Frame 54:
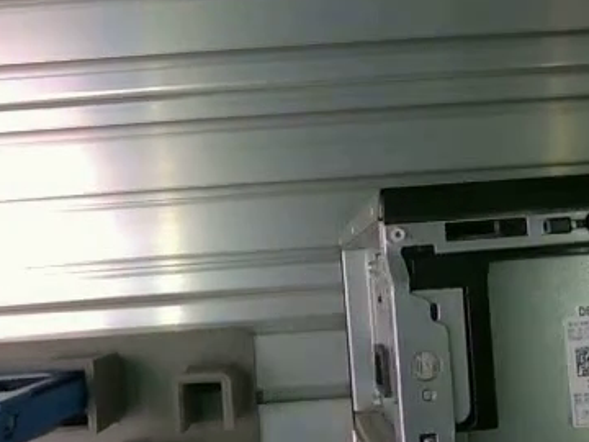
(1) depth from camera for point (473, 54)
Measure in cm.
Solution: 38.7 centimeters
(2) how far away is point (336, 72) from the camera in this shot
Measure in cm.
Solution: 38.5 centimeters
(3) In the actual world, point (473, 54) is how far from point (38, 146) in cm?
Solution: 26.0 centimeters
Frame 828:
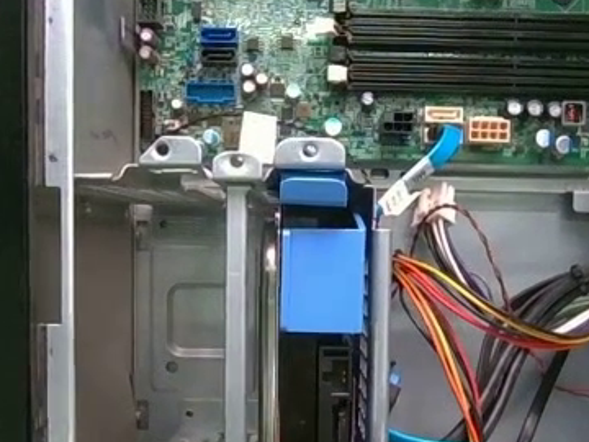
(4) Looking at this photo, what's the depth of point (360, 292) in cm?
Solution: 16.0 centimeters
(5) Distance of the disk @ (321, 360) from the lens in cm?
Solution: 16.4 centimeters
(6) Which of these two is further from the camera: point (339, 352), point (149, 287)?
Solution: Point (149, 287)
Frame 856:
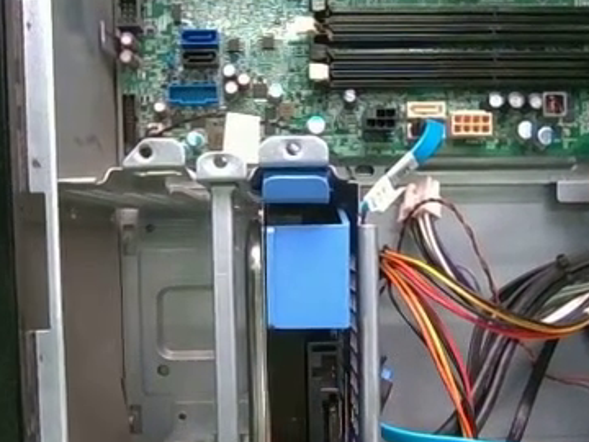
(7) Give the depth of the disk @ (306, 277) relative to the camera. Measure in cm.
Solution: 16.1 centimeters
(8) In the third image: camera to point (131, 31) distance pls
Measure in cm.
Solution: 29.8 centimeters
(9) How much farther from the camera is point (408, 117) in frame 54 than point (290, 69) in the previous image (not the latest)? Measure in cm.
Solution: 8.1 centimeters
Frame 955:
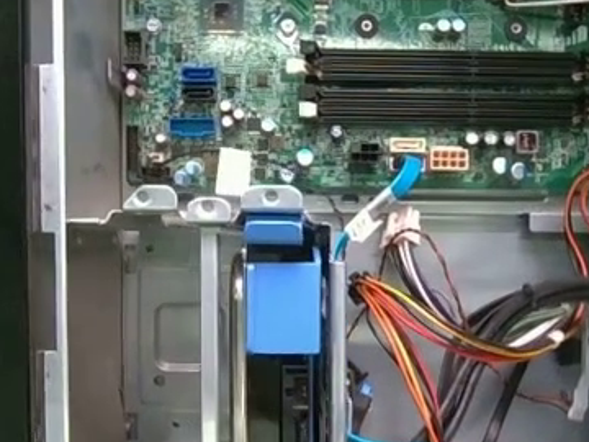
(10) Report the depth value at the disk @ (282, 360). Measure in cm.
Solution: 18.7 centimeters
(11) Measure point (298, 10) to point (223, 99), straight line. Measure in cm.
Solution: 5.7 centimeters
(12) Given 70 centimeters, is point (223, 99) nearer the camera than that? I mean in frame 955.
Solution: Yes
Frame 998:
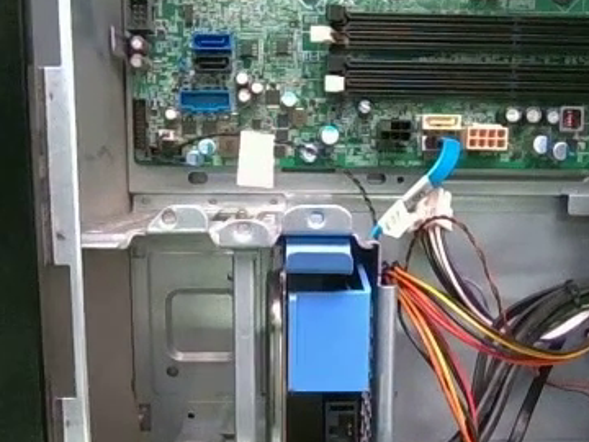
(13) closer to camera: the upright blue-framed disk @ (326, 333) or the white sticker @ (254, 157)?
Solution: The upright blue-framed disk
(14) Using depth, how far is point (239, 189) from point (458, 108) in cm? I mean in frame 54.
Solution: 13.7 centimeters
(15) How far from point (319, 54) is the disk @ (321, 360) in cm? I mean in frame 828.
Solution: 17.7 centimeters
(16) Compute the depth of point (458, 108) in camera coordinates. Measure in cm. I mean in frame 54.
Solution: 38.3 centimeters
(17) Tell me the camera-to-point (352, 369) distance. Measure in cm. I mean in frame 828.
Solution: 16.5 centimeters
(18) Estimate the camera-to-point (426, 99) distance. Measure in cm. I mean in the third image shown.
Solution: 30.2 centimeters
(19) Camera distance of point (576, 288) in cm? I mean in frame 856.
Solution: 29.4 centimeters
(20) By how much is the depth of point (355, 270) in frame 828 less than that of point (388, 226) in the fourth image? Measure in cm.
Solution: 16.5 centimeters
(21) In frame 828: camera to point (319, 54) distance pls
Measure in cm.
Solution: 30.2 centimeters
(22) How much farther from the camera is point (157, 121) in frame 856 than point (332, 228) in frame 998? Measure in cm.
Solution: 14.2 centimeters
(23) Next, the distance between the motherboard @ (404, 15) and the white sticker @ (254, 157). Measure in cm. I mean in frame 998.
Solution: 10.3 centimeters
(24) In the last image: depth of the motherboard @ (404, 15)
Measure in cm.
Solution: 29.1 centimeters
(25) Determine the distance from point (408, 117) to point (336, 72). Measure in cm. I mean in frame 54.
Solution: 4.9 centimeters
